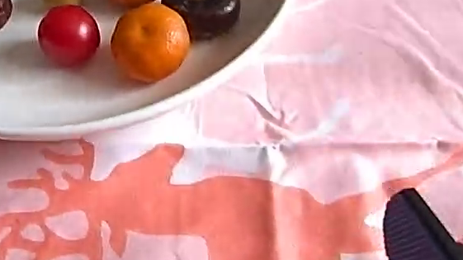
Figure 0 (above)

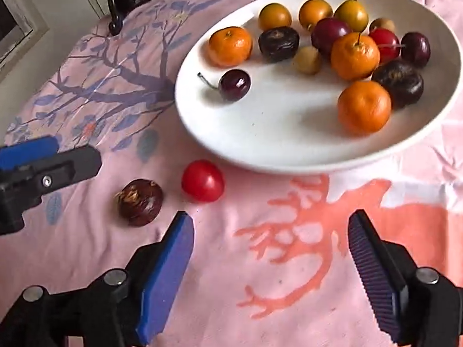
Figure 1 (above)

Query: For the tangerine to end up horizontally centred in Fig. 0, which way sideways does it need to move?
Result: right
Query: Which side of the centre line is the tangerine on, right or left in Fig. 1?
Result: right
